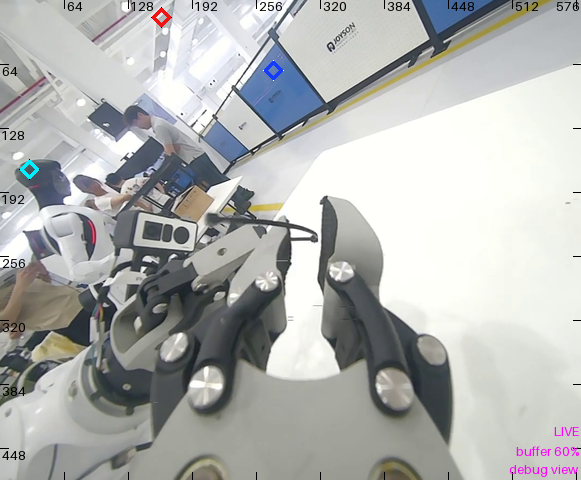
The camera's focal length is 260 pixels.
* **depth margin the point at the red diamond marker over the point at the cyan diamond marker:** 2.93m
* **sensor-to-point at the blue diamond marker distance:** 2.78m
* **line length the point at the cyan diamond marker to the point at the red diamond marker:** 4.81m
